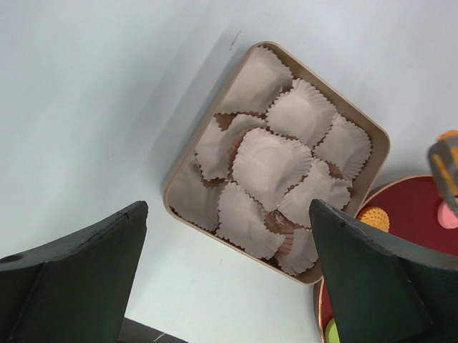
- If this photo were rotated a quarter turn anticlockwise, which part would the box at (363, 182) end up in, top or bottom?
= top
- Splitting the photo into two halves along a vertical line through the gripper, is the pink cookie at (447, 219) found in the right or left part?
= right
